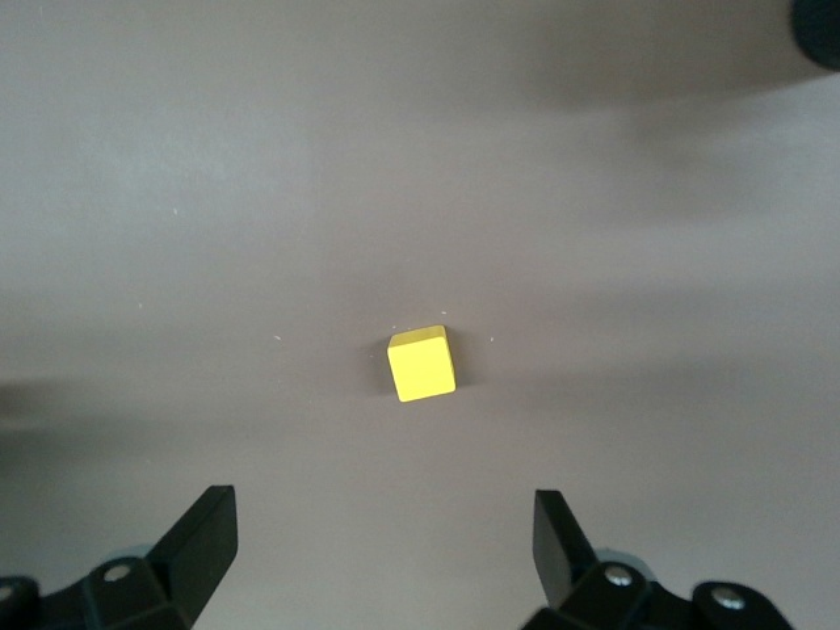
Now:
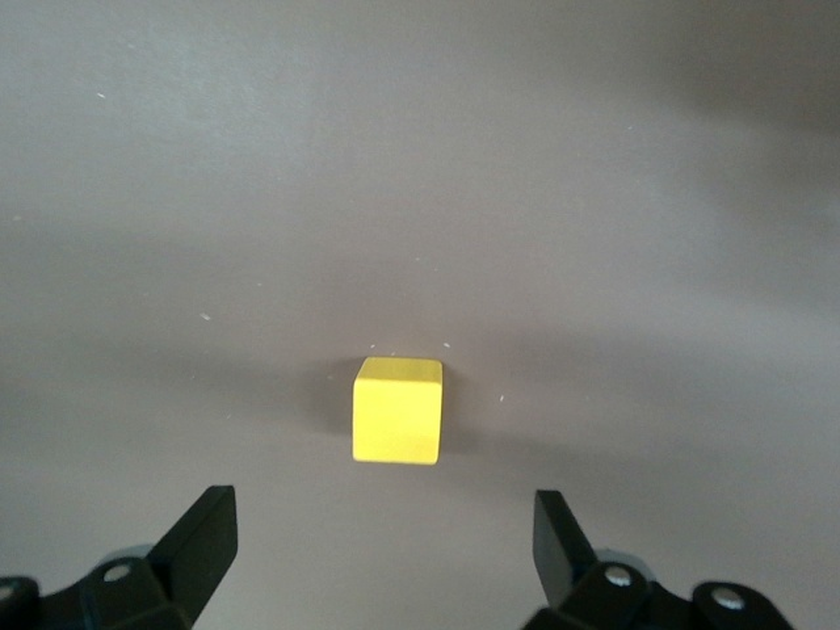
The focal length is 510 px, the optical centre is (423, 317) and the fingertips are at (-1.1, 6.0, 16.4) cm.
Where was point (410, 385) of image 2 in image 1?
[424, 342]
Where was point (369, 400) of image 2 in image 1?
[400, 359]
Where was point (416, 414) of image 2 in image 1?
[433, 360]
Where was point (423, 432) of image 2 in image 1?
[441, 371]
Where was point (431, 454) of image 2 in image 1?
[450, 385]
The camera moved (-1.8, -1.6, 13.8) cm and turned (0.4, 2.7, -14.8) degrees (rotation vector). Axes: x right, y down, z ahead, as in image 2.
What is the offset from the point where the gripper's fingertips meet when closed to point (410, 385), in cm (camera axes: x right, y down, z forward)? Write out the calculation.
Same point in image 1: (424, 342)
Lens distortion: small
With the camera's turn undone = (424, 342) rotated by (-0.4, -2.7, 14.8) degrees = (393, 342)
Shift in y = 342 − 385 = -43 px
Pixels from centre = 342 − 317 = 25 px
Depth = (focal length × move down − pixels from centre × move ahead) / shift = (510 × (-1.6) − 25 × 13.8) / (-43) = (-816 − 345) / (-43) = -1161 / (-43) = 27.0 cm
Right of the camera = (x − centre x) × depth / focal length = (410 − 423) × 27.0 / 510 = -0.7 cm
Down from the camera = (y − centre y) × depth / focal length = (385 − 317) × 27.0 / 510 = 3.6 cm
Offset = (right, down, depth) − fingertips = (-0.7, 3.6, 27.0) − (-1.1, 6.0, 16.4) = (0.4, -2.4, 10.6) cm
Between the fingers? no
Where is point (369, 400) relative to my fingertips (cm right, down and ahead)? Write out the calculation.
Same point in image 1: (400, 359)
Lens distortion: small
With the camera's turn undone = (400, 359) rotated by (-0.4, -2.7, 14.8) degrees = (366, 352)
Shift in y = 352 − 400 = -48 px
Pixels from centre = 352 − 317 = 35 px
Depth = (focal length × move down − pixels from centre × move ahead) / shift = (510 × (-1.6) − 35 × 13.8) / (-48) = (-816 − 483) / (-48) = -1299 / (-48) = 27.1 cm
Right of the camera = (x − centre x) × depth / focal length = (369 − 423) × 27.1 / 510 = -2.9 cm
Down from the camera = (y − centre y) × depth / focal length = (400 − 317) × 27.1 / 510 = 4.4 cm
Offset = (right, down, depth) − fingertips = (-2.9, 4.4, 27.1) − (-1.1, 6.0, 16.4) = (-1.8, -1.6, 10.7) cm
Between the fingers? no
